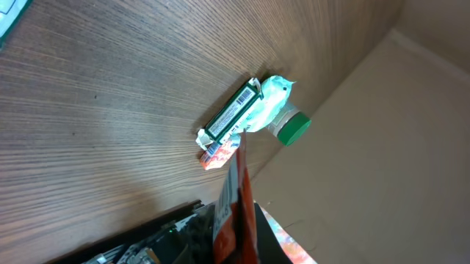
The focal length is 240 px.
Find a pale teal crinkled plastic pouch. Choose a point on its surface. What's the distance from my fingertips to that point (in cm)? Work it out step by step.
Where the fingertips would meet: at (233, 217), depth: about 9.5 cm
Pale teal crinkled plastic pouch: at (276, 86), depth: about 35.8 cm
Forward = object depth - fingertip depth = 35.8 - 9.5 = 26.3 cm
Right of the fingertips: about 6.2 cm
Down from the fingertips: about -10.3 cm
Total distance = sqrt(forward^2 + right^2 + down^2) = sqrt(26.3^2 + 6.2^2 + (-10.3)^2) = 28.9 cm
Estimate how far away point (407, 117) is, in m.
0.75
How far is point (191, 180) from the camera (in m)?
0.47
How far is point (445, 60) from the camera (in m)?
0.69
